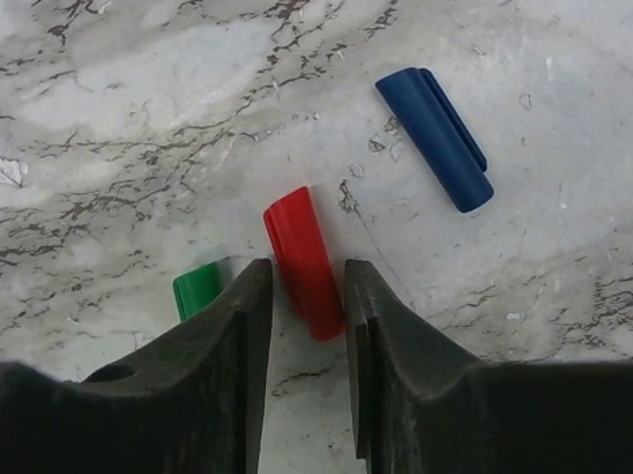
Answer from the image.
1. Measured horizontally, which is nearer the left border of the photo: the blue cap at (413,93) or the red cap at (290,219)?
The red cap
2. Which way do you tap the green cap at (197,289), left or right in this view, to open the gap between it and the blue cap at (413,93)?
Left
